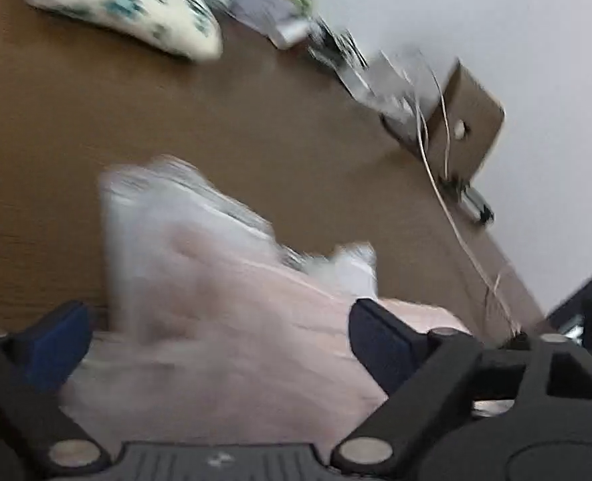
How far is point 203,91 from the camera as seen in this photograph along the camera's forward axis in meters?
0.420

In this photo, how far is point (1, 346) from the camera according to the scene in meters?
0.087

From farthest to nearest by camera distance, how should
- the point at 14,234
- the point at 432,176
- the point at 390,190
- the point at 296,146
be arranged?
1. the point at 432,176
2. the point at 390,190
3. the point at 296,146
4. the point at 14,234

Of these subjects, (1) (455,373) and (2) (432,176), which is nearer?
(1) (455,373)

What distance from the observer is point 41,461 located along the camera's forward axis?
58 millimetres

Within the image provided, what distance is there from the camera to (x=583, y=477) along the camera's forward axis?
5.7 cm

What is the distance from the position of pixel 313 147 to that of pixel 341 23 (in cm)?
48.1

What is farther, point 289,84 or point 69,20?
point 289,84

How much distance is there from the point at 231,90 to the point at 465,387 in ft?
1.394

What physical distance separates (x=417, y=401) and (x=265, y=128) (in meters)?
0.401

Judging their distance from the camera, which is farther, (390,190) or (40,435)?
(390,190)

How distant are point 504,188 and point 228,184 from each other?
124.0cm

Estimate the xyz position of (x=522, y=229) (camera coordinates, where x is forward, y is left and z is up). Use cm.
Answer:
(145.1, -70.4, 2.1)

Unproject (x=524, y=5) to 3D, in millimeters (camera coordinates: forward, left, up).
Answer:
(1027, -570, 540)

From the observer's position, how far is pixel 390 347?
0.121 m

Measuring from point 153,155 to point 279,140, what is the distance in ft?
0.582

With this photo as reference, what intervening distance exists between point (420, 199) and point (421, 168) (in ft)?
0.451

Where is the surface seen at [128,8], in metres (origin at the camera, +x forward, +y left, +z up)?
(0.353, 0.130, 0.184)

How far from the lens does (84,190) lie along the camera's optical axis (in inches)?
9.52

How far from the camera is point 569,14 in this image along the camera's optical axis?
1080 millimetres

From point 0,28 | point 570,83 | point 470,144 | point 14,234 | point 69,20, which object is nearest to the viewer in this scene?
point 14,234

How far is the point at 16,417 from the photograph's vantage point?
0.215 ft

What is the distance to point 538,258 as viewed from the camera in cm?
150.4
